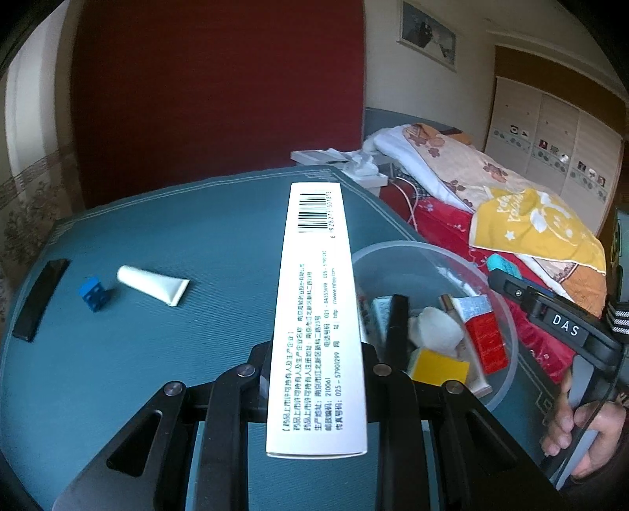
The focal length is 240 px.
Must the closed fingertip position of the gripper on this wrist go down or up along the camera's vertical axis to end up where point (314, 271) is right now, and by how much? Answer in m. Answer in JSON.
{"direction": "up", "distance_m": 0.032}

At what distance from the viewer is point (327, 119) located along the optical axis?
127.3 cm

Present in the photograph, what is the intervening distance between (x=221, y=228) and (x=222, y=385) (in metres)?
0.320

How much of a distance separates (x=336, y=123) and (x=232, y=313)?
1444 mm

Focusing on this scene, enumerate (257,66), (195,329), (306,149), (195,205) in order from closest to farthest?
(195,329) < (195,205) < (257,66) < (306,149)

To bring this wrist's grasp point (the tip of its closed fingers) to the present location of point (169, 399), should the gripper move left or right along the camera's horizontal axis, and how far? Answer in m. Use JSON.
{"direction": "left", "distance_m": 0.043}

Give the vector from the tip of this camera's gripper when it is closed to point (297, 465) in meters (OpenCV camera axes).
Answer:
(-0.009, 0.114, 0.001)

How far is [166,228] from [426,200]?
134.7 cm

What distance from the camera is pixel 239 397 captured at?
6.3 cm

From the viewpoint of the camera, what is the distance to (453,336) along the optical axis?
187 millimetres

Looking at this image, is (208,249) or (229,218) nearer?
(208,249)

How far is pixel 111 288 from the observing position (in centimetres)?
23.7

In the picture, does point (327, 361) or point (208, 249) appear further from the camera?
point (208, 249)

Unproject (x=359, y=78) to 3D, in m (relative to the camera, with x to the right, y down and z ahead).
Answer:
(0.322, -1.207, 1.207)

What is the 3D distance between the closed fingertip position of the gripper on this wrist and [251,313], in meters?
0.127

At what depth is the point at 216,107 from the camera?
3.030 ft

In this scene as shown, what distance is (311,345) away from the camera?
0.067 m

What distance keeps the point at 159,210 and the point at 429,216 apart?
129.6 centimetres

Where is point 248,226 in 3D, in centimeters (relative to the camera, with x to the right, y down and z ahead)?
(-9.4, -5.7, 36.1)

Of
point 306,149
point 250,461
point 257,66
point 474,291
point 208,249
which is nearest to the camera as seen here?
point 250,461

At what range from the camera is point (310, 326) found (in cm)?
7.0

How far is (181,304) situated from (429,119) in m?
2.687

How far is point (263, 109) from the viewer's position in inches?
41.38

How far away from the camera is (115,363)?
168mm

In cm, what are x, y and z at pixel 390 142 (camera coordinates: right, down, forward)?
(51.6, -77.1, 134.4)

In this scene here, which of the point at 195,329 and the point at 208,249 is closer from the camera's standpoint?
the point at 195,329

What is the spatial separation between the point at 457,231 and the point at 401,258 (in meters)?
1.082
